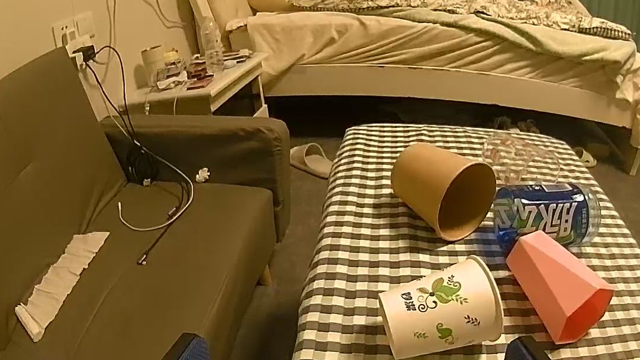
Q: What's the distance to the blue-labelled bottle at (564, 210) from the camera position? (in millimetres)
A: 322 mm
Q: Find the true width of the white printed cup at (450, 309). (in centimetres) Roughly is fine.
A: 6 cm
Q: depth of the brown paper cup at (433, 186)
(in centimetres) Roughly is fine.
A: 35 cm
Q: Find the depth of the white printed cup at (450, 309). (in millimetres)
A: 244 mm
